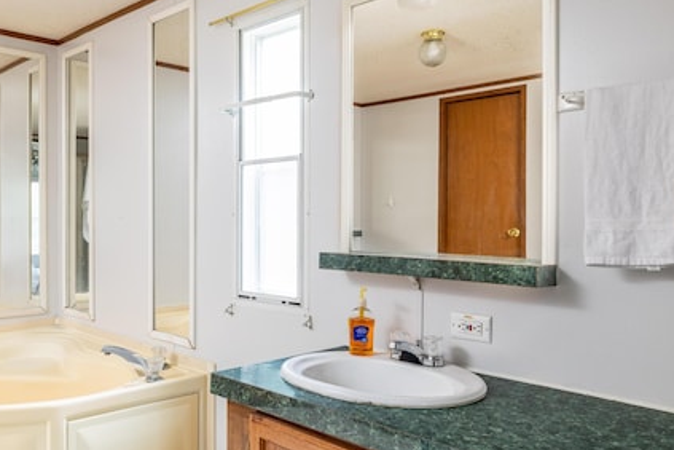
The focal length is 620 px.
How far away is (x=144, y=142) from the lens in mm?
3017

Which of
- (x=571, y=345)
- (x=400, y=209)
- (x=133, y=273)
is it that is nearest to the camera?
(x=571, y=345)

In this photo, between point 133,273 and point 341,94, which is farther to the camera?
point 133,273

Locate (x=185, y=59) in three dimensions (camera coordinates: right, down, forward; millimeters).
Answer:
(-696, -755, 2795)

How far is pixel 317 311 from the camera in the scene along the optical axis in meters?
2.22

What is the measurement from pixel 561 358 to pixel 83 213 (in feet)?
9.03

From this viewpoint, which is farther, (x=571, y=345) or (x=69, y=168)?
(x=69, y=168)

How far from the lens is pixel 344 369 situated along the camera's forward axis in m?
1.88

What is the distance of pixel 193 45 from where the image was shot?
2.74 metres

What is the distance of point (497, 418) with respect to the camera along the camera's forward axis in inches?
55.5

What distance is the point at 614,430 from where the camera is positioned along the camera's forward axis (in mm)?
1361

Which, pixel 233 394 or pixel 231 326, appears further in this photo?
pixel 231 326

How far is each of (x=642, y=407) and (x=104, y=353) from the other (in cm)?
235

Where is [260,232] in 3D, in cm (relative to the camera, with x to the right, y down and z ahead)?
(-31, 3, 249)

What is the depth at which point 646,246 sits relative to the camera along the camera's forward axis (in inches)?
57.8

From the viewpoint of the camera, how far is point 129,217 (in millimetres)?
3111

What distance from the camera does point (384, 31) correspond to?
2.04 m

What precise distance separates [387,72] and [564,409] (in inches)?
44.5

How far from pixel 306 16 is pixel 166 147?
3.36 ft

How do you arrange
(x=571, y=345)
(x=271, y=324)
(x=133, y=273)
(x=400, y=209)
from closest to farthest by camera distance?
(x=571, y=345), (x=400, y=209), (x=271, y=324), (x=133, y=273)

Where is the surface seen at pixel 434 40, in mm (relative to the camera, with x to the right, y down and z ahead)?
(291, -560, 1929)

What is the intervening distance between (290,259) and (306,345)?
333 mm

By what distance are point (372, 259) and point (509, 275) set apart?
1.51 feet
